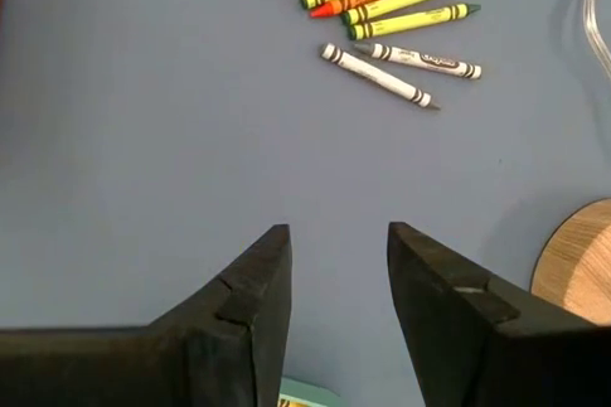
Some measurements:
The horizontal offset in the image from the tool tip to the yellow crayon @ <455, 11> is 89 mm right.
The fingertips would come level with the yellow crayon @ <455, 11> after a forward move of 189 mm.
To line the gripper up with the yellow crayon @ <455, 11> in its own frame, it must move 64 mm up.
